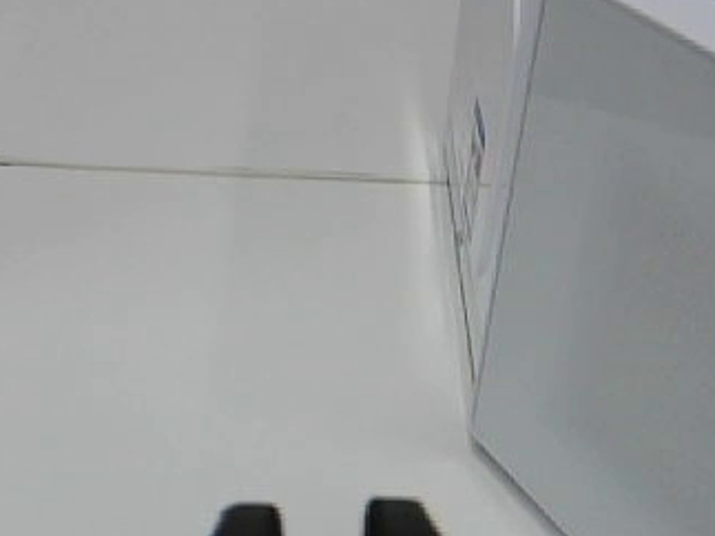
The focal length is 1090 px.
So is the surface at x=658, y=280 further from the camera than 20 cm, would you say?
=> yes
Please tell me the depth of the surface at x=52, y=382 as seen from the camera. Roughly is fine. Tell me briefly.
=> The camera is separated from the surface at x=52, y=382 by 54 cm.
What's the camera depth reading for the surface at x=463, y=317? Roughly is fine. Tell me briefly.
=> From the viewpoint of this photo, the surface at x=463, y=317 is 60 cm away.
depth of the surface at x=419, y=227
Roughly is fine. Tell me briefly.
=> The depth of the surface at x=419, y=227 is 66 cm.
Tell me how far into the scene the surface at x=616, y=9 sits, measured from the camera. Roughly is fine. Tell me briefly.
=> The estimated depth of the surface at x=616, y=9 from the camera is 37 cm.
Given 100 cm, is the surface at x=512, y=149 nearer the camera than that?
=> yes
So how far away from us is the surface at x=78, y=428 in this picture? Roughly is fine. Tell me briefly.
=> The camera sees the surface at x=78, y=428 at a depth of 52 cm.
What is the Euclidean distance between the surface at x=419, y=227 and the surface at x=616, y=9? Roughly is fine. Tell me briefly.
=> The distance from the surface at x=419, y=227 to the surface at x=616, y=9 is 31 cm.
